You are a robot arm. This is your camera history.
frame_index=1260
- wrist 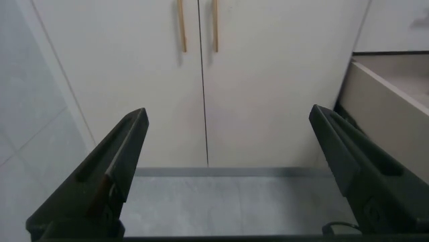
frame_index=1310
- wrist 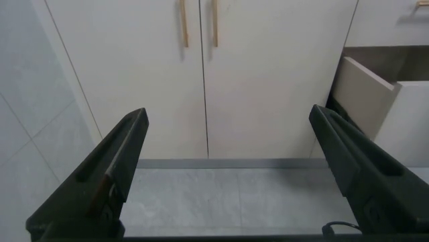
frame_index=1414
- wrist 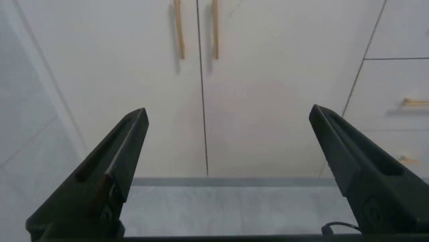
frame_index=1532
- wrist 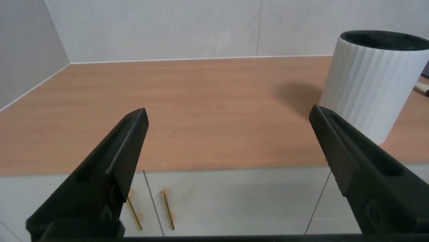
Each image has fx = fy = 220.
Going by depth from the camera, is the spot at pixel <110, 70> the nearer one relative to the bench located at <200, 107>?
No

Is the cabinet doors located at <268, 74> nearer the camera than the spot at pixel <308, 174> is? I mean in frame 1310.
Yes

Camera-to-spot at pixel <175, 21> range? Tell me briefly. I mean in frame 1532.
It's about 81.2 cm away.

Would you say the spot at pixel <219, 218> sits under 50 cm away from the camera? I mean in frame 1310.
No

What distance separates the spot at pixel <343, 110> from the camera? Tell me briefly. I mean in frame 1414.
That's 63.5 cm.

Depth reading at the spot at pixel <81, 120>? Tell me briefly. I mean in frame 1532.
54.1 cm.

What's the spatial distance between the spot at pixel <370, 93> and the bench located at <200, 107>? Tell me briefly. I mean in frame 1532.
Looks like 37.2 cm.

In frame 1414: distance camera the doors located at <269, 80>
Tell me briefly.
Looks like 57.8 cm.

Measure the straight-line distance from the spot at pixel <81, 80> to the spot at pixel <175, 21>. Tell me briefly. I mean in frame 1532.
Best guess: 39.2 cm.

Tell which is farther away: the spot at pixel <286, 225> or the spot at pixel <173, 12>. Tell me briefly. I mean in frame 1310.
Farther: the spot at pixel <286, 225>

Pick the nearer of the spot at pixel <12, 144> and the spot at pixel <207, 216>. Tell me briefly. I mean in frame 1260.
Looks like the spot at pixel <12, 144>.

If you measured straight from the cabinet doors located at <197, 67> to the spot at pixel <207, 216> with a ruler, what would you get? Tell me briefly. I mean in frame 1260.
It comes to 54.8 cm.

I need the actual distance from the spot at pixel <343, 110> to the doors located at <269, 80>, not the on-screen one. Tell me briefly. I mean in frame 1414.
It comes to 25.1 cm.

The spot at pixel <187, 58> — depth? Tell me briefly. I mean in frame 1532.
I'd estimate 89.7 cm.

